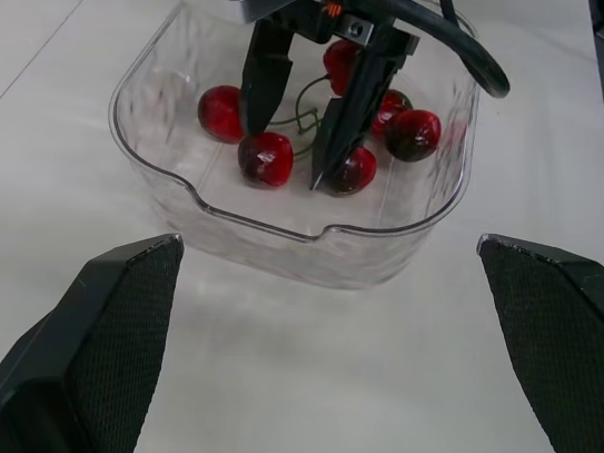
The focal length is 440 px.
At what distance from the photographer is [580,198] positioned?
0.26 m

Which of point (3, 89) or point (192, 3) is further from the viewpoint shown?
point (3, 89)

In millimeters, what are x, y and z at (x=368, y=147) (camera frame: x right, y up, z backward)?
(40, 48, -263)

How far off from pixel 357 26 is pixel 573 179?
186 mm

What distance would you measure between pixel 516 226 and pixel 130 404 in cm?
23.4

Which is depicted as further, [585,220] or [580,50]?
[580,50]

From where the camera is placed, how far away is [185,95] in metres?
0.27

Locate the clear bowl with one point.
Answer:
(268, 233)

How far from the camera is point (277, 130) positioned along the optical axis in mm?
269

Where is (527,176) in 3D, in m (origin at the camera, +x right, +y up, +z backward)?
(0.138, 0.031, -0.268)

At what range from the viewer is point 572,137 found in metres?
0.29

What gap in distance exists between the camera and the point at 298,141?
0.869 feet

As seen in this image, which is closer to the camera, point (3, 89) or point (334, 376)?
point (334, 376)

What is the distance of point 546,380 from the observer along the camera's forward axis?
78 mm

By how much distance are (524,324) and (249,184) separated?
185mm

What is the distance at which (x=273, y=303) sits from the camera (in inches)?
8.54

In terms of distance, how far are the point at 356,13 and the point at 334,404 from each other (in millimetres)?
160

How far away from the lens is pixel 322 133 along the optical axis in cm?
21.5
